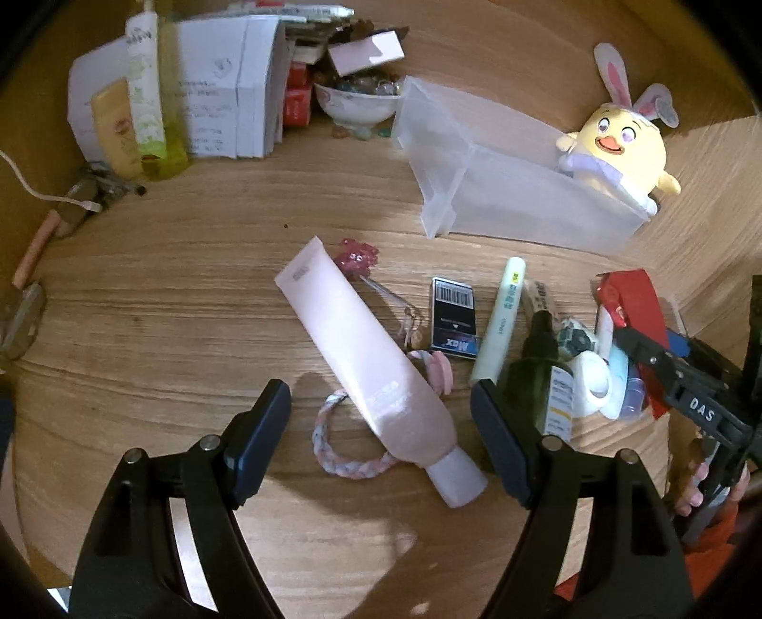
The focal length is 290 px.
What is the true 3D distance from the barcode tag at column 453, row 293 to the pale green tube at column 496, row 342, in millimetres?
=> 40 mm
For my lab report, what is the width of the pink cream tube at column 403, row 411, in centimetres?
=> 3.0 cm
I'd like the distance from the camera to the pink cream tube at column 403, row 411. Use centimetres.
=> 11.6 cm
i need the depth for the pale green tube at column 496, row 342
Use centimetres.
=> 14.9 cm
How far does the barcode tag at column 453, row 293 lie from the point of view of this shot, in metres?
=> 0.171 m
